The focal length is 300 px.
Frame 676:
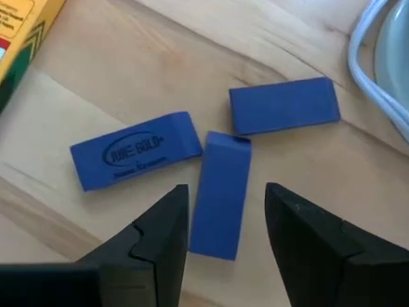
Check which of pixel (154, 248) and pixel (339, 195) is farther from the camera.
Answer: pixel (339, 195)
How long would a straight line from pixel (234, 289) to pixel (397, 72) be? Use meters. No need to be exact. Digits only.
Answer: 0.12
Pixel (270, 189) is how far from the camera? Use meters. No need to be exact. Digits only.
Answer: 0.11
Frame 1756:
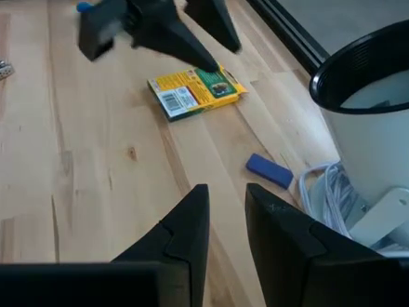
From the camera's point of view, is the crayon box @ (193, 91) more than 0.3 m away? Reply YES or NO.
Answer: YES
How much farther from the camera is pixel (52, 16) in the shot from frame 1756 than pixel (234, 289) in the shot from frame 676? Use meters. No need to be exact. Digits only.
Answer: 0.36
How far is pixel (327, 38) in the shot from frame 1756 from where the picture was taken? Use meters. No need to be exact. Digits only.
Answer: 2.22
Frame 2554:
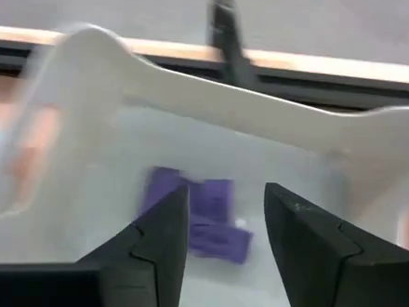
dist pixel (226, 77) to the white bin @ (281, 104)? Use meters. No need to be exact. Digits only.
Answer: 0.05
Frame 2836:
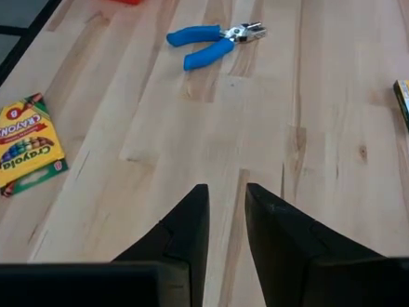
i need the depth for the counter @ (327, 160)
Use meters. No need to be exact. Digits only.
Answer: 0.33
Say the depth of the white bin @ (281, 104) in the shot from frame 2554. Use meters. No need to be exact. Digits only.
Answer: 0.16
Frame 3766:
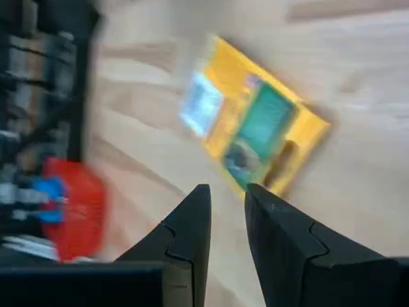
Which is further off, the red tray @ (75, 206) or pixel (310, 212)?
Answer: red tray @ (75, 206)
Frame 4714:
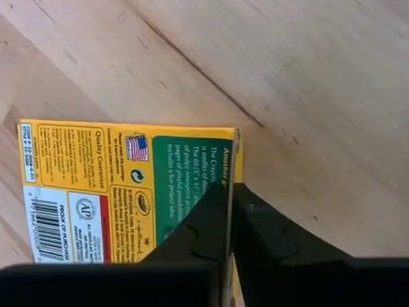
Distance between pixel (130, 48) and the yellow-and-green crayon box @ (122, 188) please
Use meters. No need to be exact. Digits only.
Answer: 0.05
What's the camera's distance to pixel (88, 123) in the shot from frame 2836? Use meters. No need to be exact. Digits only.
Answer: 0.36
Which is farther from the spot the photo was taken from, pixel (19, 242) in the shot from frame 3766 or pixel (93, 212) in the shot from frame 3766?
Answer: pixel (19, 242) in the shot from frame 3766
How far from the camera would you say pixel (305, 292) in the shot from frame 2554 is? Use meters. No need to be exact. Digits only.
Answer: 0.08
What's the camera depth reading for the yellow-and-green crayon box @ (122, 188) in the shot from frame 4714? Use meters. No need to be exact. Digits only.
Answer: 0.11
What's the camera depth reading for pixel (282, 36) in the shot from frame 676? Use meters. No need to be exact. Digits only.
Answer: 0.14
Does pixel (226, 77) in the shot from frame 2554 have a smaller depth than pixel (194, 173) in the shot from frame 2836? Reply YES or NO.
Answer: YES
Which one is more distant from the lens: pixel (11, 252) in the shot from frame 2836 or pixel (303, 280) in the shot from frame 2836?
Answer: pixel (11, 252) in the shot from frame 2836
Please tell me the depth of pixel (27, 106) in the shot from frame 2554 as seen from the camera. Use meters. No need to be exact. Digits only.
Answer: 0.13
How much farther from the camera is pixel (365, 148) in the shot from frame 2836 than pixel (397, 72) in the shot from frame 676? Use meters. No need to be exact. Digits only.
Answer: 0.20
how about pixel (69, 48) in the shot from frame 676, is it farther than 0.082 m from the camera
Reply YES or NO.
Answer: YES
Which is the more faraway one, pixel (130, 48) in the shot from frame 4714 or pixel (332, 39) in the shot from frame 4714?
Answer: pixel (130, 48) in the shot from frame 4714
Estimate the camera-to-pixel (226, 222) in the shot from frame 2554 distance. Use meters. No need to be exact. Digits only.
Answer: 0.19
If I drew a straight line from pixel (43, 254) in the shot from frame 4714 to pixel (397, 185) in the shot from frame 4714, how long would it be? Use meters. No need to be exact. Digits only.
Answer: 0.14
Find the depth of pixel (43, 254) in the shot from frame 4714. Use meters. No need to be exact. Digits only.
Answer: 0.13
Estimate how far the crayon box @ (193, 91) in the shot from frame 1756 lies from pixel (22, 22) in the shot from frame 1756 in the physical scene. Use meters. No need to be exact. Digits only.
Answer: 0.31
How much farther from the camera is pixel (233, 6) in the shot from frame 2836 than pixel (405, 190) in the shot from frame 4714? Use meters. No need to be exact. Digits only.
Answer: 0.37
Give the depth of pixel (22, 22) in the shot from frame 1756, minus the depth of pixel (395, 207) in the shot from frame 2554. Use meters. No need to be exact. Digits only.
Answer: 0.30
